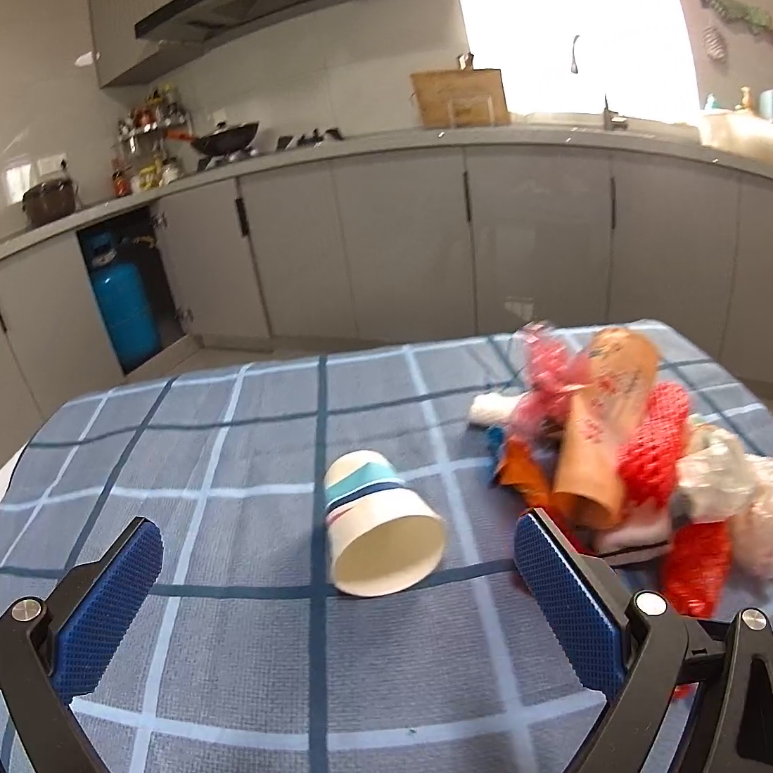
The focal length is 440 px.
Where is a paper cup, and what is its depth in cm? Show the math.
Location: (383, 534)
Edge pixels: (327, 527), (438, 515)
Size in pixels = √((438 − 327)² + (527 − 515)²) = 112 px
Physical size ≈ 6.7 cm
Depth = focal length × physical size ÷ size in pixels = 440 × 6.7 ÷ 112 = 26.3 cm
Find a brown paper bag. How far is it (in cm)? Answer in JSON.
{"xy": [606, 407], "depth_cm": 25.5}
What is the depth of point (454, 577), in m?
0.25
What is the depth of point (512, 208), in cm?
108.1
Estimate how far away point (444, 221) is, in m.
1.20
